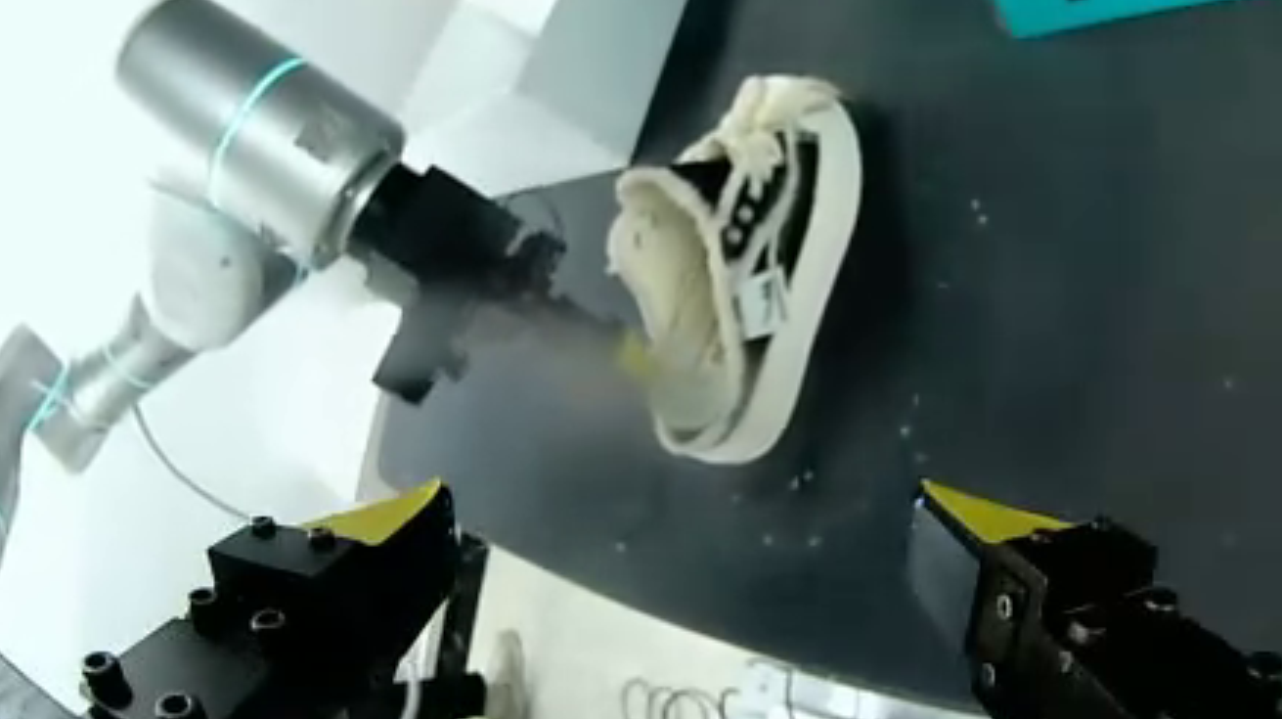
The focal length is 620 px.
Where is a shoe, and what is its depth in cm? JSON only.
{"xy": [726, 245], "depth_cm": 33.5}
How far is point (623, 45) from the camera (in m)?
0.579
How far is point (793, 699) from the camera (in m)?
0.860
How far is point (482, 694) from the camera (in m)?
1.386
